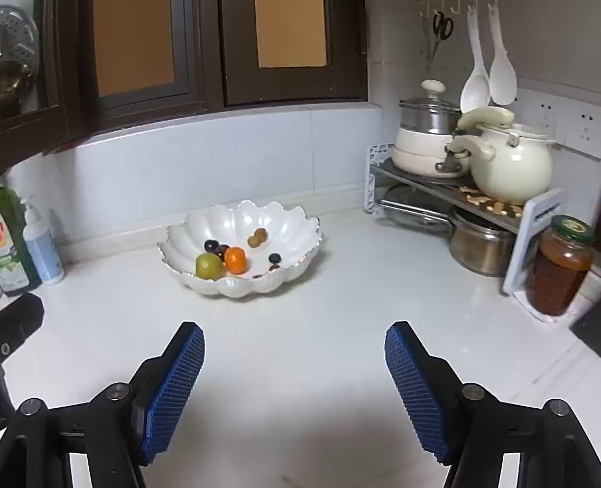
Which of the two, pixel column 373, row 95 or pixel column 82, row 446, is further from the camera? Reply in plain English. From the camera's viewpoint, the farther of pixel column 373, row 95 and pixel column 82, row 446 is pixel column 373, row 95.
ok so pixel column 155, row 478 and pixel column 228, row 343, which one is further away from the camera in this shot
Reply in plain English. Of pixel column 155, row 478 and pixel column 228, row 343, the more distant from the viewpoint is pixel column 228, row 343.
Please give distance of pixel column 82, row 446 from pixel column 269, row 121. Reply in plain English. The direct distance between pixel column 82, row 446 and pixel column 269, row 121 works out to 0.664 m.
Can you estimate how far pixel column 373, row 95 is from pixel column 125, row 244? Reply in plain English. The distance of pixel column 125, row 244 from pixel column 373, row 95 is about 0.684 m.
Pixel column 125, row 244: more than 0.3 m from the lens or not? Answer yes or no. yes
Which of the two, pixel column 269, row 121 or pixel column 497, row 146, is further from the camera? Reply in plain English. Between pixel column 269, row 121 and pixel column 497, row 146, the one lying at greater depth is pixel column 269, row 121.
